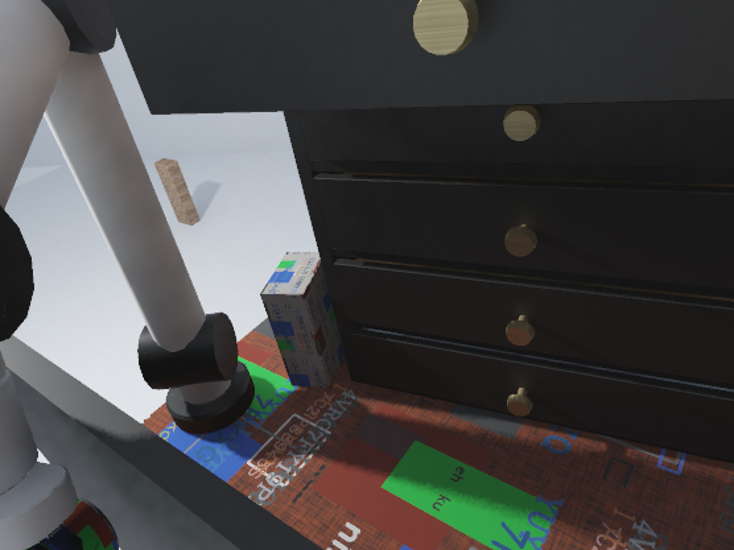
Given pixel (x=299, y=56) and the box near (x=304, y=319), the farther one from the lens is the box near (x=304, y=319).
The distance from pixel (x=454, y=82) to the box near (x=304, y=319) is 45.4cm.
Comparing pixel (x=646, y=53) with pixel (x=454, y=82), the object at greater depth is pixel (x=454, y=82).
Looking at pixel (x=514, y=397) and pixel (x=338, y=364), the camera sits closer to pixel (x=514, y=397).
The offset in depth of pixel (x=248, y=313) relative to pixel (x=610, y=446) is 170.3cm.
